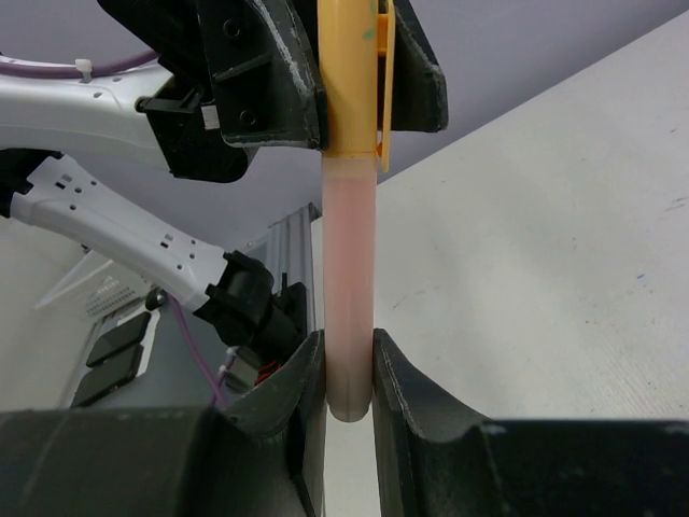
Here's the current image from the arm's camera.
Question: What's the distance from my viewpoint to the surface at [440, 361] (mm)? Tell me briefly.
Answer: It's about 436 millimetres away.

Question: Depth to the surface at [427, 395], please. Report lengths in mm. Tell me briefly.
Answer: Its depth is about 86 millimetres.

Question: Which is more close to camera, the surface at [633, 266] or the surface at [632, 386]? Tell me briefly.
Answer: It's the surface at [632, 386].

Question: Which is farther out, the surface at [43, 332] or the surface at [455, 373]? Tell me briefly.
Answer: I think the surface at [43, 332].

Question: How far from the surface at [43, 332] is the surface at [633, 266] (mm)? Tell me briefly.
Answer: Roughly 1041 millimetres in a straight line.

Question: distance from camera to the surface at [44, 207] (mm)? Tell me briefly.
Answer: The surface at [44, 207] sits about 370 millimetres away.

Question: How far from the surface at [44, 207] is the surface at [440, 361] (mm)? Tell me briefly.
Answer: It comes to 398 millimetres.

